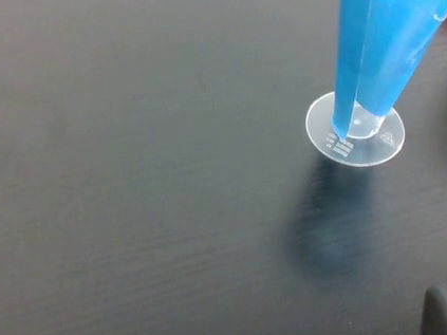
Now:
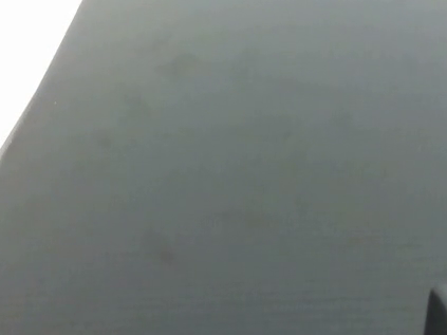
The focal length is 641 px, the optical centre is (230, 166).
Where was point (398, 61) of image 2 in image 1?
[107, 64]
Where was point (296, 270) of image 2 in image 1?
[31, 320]
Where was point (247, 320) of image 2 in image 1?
out of view
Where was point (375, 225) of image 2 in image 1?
[98, 257]
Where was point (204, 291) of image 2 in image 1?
out of view
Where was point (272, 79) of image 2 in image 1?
out of view
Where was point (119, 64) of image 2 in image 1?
out of view
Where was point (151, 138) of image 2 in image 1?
out of view
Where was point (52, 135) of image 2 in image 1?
out of view
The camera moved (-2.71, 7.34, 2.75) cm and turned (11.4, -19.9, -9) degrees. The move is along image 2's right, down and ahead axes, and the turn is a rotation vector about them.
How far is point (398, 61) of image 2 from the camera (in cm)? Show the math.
In image 1: (107, 64)
Lens distortion: small
With the camera's turn undone = (107, 64) rotated by (-11.4, 19.9, 9) degrees = (339, 193)
Disparity in y = 193 - 61 = 132 px
Pixels from centre = 193 - 166 = 27 px
Depth = (focal length × move down - pixels from centre × move ahead) / disparity = (641 × 7.34 - 27 × 2.75) / 132 = (4704.94 - 74.25) / 132 = 4630.69 / 132 = 35.1 cm
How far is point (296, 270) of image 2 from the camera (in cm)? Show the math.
In image 1: (31, 320)
Lens distortion: small
With the camera's turn undone = (31, 320) rotated by (-11.4, 19.9, 9) degrees = (222, 435)
Disparity in y = 435 - 270 = 165 px
Pixels from centre = 435 - 166 = 269 px
Depth = (focal length × move down - pixels from centre × move ahead) / disparity = (641 × 7.34 - 269 × 2.75) / 165 = (4704.94 - 739.75) / 165 = 3965.19 / 165 = 24.0 cm
